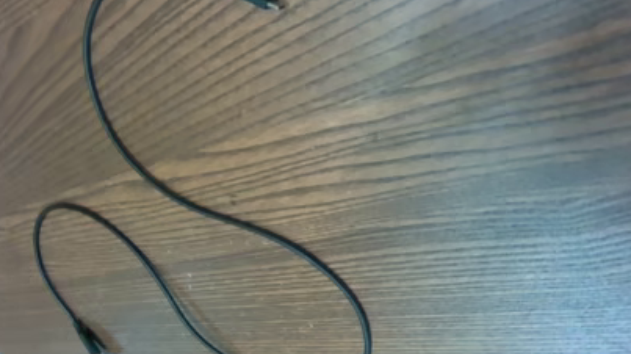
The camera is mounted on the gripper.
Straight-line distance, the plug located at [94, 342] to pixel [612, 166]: 428 mm.
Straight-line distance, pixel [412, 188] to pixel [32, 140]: 296 mm.
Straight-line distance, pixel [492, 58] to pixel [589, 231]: 94 mm.
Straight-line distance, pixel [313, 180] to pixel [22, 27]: 233 mm.
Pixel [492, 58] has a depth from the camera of 235 mm.
